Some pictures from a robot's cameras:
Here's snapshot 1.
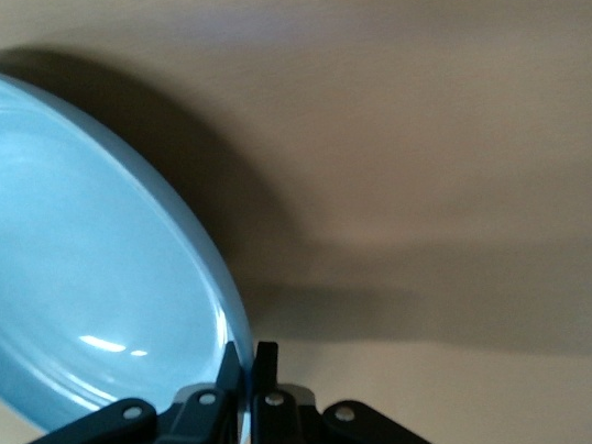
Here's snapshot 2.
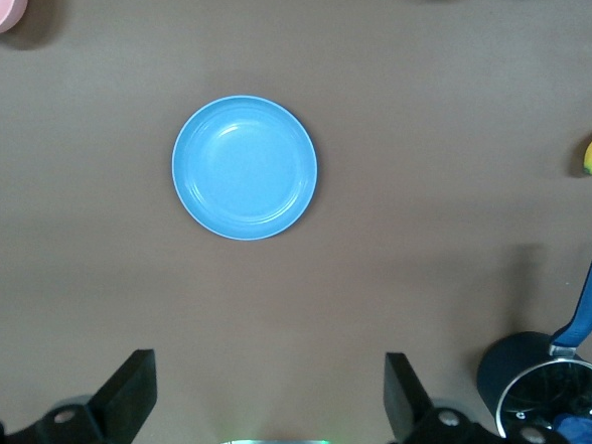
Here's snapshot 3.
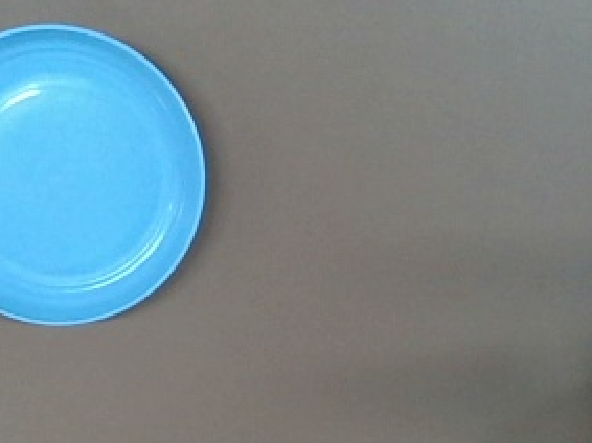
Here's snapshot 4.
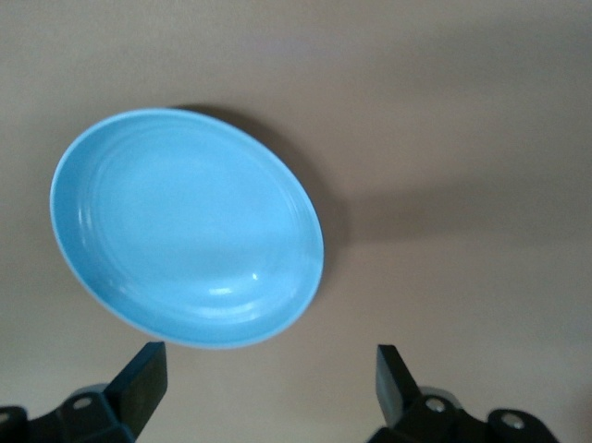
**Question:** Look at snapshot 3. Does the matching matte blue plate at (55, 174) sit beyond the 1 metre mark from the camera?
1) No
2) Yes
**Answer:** 1

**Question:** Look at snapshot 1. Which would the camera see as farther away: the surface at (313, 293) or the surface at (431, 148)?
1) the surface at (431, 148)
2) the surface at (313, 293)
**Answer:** 2

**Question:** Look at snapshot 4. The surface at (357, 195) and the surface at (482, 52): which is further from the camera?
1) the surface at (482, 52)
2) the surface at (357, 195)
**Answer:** 2

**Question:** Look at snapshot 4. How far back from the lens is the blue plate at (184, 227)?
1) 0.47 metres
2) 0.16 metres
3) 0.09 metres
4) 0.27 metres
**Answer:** 4

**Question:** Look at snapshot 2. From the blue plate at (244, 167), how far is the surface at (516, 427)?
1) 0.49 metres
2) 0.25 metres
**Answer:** 1

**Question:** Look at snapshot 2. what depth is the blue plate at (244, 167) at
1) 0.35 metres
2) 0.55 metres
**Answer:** 2

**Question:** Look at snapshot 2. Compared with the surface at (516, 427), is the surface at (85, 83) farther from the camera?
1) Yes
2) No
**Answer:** 1

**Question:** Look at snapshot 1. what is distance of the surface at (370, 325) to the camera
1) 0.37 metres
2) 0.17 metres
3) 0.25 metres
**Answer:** 2

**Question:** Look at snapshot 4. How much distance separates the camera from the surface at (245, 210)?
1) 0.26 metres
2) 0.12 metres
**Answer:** 1

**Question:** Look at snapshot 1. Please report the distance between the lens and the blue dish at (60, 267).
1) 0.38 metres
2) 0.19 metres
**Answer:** 2

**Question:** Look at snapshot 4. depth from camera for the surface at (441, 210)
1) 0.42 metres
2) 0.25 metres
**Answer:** 2

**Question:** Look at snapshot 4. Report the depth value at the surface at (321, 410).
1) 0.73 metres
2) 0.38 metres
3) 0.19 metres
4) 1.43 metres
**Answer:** 2

